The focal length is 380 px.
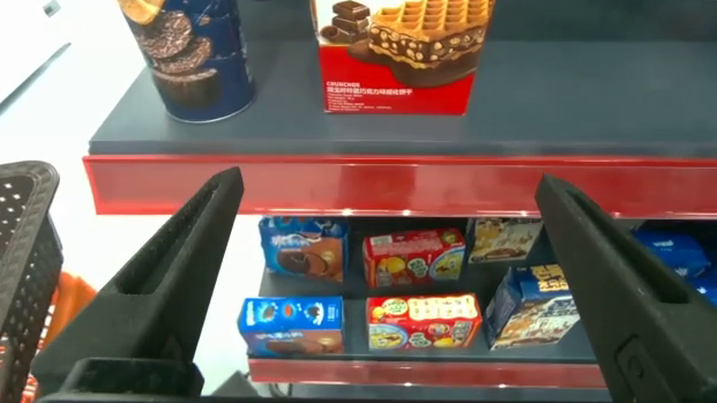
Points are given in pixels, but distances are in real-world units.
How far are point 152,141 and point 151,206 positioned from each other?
4.4 centimetres

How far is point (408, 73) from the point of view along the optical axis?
0.24 m

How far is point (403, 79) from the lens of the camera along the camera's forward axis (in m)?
0.24

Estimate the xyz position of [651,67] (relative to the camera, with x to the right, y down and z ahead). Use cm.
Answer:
(23.3, -10.6, 29.8)

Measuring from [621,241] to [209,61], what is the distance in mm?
235

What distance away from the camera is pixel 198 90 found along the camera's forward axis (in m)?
0.25

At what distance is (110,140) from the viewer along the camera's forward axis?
0.25m

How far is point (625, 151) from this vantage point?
0.793 ft

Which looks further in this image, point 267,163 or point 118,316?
point 267,163

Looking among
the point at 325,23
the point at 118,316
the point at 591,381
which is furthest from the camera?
the point at 591,381

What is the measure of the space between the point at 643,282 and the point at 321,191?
0.19 meters

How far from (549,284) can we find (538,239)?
226 mm

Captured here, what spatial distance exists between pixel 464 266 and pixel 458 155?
0.44 metres

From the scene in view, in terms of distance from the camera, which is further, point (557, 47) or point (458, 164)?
point (557, 47)

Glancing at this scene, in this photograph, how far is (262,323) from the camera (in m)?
0.50

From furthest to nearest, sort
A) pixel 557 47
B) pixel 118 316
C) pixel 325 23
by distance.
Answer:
pixel 557 47, pixel 325 23, pixel 118 316

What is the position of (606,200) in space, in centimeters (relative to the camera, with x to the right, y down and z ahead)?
(16.4, -0.1, 24.7)

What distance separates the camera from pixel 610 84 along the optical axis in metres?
0.28

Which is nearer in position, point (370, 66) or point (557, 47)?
point (370, 66)

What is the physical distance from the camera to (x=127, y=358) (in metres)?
0.07

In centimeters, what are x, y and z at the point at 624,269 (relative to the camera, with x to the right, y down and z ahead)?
(6.1, 1.6, 8.6)

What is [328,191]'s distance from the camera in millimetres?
251

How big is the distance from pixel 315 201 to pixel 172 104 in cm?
11.8
